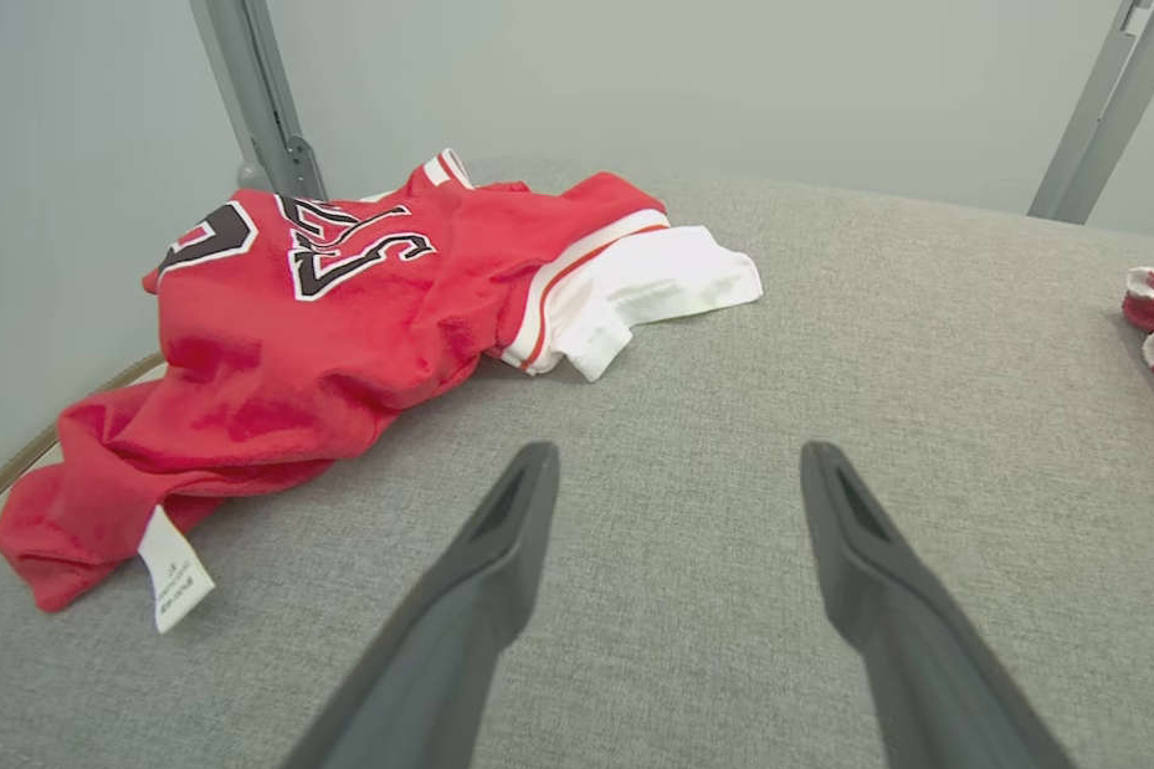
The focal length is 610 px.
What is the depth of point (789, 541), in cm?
21.8
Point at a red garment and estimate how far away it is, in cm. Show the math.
Pixel: (338, 302)
Edge pixels: (6, 503), (521, 185)
Size in pixels = sqrt((521 - 6)**2 + (503 - 185)**2) = 605 px
True size ~ 24.2 cm
Depth = focal length * true size / size in pixels = 610 * 24.2 / 605 = 24.4 cm
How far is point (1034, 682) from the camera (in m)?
0.189
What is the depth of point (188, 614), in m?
0.195
